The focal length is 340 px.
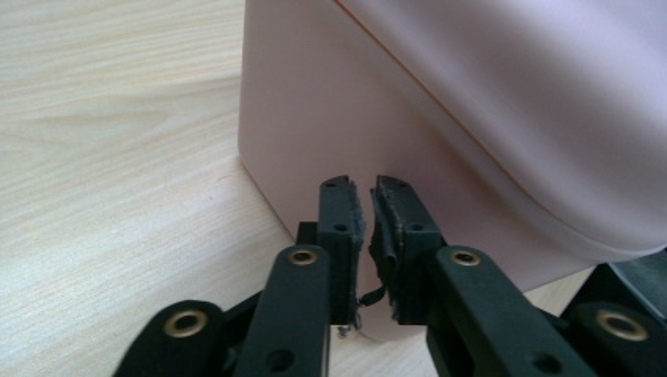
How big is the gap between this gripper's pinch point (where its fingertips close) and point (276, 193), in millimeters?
82

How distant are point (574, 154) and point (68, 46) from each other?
28.6cm

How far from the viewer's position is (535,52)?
0.267ft

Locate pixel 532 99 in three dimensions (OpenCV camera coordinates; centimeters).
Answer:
(5.0, -2.2, 8.5)

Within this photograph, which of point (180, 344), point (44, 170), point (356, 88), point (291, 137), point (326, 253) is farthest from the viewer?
point (44, 170)

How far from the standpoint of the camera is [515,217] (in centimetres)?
7.9

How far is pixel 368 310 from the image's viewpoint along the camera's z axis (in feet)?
0.46

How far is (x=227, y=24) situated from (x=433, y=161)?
0.854 ft

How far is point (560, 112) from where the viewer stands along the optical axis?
8.2 centimetres

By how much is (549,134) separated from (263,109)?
12.0cm

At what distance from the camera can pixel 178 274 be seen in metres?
0.16

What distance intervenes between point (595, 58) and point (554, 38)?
0.01 metres

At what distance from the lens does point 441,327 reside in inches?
2.80

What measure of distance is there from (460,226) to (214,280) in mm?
124

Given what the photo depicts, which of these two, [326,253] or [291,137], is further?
[291,137]

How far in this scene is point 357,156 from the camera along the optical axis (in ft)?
0.36

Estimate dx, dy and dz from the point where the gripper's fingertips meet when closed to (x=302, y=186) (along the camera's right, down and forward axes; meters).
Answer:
(-0.024, -0.009, 0.050)

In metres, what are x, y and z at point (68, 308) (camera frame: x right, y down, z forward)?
(-0.113, 0.051, 0.144)

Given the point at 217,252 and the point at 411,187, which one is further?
the point at 217,252

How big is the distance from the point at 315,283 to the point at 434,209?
0.05 metres

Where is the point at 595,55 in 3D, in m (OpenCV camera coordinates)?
(0.061, -0.031, 0.079)

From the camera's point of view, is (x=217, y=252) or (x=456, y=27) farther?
(x=217, y=252)

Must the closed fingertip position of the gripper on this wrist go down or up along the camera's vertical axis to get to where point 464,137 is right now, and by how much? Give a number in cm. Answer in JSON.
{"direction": "up", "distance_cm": 1.9}

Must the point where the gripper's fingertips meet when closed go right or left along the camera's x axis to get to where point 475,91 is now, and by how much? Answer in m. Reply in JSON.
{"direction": "right", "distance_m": 0.027}

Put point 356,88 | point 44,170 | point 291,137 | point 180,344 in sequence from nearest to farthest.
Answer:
point 180,344 < point 356,88 < point 291,137 < point 44,170

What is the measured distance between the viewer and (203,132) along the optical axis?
8.42 inches

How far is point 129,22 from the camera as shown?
9.94 inches
